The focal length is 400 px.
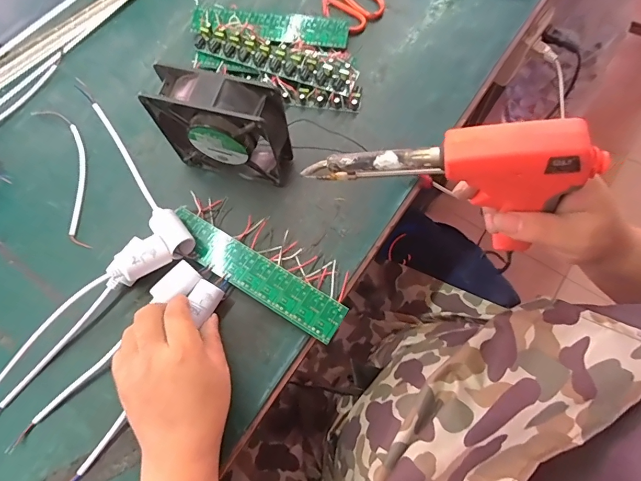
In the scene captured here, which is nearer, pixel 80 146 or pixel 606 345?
pixel 606 345

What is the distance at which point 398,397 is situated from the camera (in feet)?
1.143

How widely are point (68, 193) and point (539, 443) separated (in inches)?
19.32

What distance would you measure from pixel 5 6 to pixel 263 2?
0.418m

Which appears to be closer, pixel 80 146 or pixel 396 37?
pixel 80 146

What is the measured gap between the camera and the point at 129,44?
20.90 inches

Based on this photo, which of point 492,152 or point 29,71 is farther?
point 29,71

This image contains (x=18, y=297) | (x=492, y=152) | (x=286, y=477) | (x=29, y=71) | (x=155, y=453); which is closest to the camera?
(x=492, y=152)

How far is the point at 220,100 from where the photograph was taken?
0.342 m

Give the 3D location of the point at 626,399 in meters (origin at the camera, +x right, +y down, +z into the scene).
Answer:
(0.162, 0.084, 0.213)

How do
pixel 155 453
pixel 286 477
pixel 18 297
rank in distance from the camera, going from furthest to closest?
pixel 286 477 → pixel 18 297 → pixel 155 453

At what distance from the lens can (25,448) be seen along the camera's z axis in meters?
0.346

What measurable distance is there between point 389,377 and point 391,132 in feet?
0.893

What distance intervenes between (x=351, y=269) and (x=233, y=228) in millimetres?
133

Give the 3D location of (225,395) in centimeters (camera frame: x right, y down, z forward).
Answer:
(-7.7, 12.6, 32.6)

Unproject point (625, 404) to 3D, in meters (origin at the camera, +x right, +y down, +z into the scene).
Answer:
(0.159, 0.086, 0.210)

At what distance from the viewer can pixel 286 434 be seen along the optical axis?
1.634ft

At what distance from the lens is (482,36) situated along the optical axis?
1.685 feet

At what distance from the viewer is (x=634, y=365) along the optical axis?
0.232m

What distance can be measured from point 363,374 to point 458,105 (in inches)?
13.16

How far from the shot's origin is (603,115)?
1378 mm

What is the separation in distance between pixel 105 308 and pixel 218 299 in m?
0.117

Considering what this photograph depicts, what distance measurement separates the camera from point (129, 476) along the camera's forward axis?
1.120 ft
